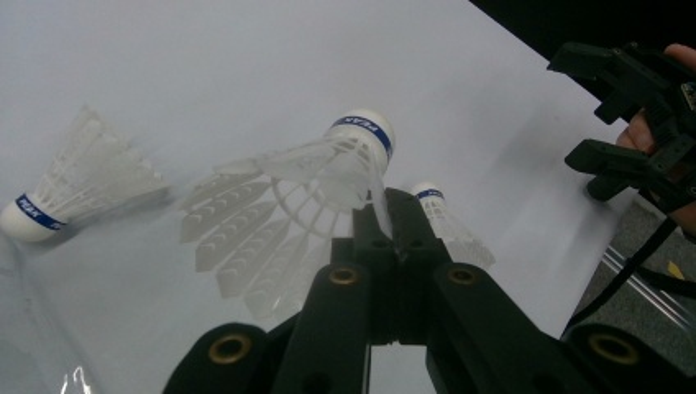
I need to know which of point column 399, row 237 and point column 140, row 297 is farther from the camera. Point column 140, row 297 is the more distant one.
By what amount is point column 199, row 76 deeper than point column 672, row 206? It's 7.7 cm farther away.
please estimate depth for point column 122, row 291 Around 20.9 cm.
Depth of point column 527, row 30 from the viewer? Somewhere near 54.6 cm.
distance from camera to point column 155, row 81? 28.4 cm.
